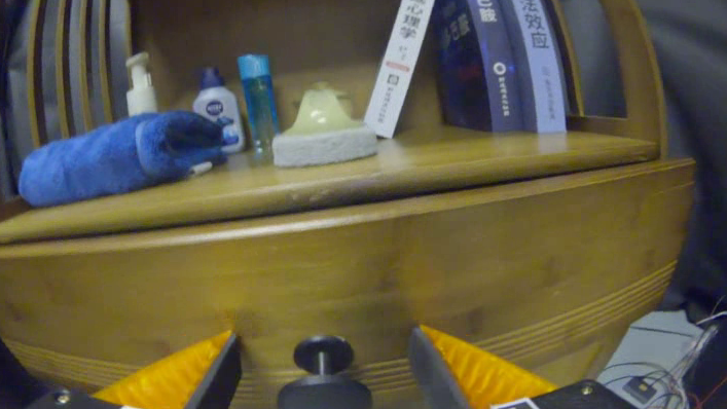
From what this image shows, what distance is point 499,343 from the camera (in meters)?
0.165

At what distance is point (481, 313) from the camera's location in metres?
0.158

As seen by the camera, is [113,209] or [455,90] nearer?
[113,209]

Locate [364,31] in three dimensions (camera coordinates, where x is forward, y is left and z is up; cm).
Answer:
(45.4, -0.9, 30.5)

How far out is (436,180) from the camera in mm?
160

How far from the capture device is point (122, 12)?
0.345m

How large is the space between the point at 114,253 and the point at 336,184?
11.5 centimetres

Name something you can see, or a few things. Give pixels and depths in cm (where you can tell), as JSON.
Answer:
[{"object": "dark round drawer knob", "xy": [324, 387]}, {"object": "blue tube", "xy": [258, 98], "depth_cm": 38.7}, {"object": "sponge", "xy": [324, 132], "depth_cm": 21.5}, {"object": "countertop", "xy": [481, 157], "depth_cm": 17.1}, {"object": "white pump bottle", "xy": [140, 86], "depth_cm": 34.6}, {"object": "rolled blue towel", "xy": [117, 157], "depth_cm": 18.3}]

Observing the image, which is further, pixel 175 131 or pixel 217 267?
pixel 175 131

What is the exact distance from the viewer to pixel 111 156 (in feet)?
0.597

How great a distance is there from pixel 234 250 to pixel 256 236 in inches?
0.47

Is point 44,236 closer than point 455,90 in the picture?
Yes

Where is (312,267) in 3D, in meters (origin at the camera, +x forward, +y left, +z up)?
(0.140, 0.022, -0.031)

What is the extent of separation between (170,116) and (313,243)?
172 mm

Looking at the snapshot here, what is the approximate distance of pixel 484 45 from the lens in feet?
0.917

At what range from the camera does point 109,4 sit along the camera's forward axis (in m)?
0.296

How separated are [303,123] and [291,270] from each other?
0.125 meters

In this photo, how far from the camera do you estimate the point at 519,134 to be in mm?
272
